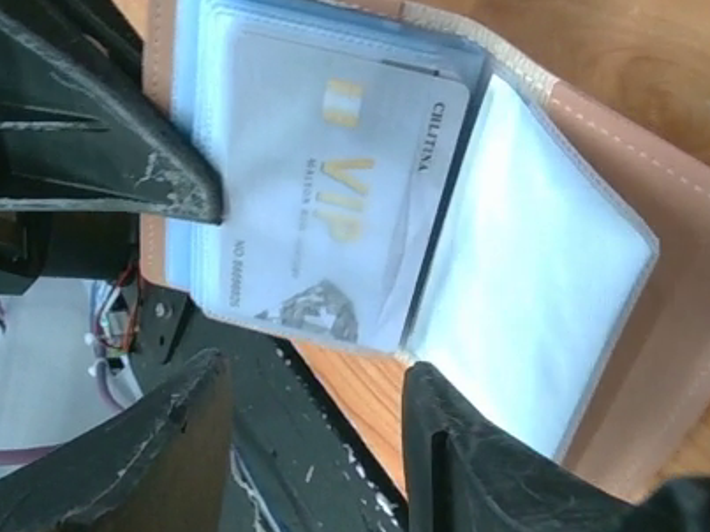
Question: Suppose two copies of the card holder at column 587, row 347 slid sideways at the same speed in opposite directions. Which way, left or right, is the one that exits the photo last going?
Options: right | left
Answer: left

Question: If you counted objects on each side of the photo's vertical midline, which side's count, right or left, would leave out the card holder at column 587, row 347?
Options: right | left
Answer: left

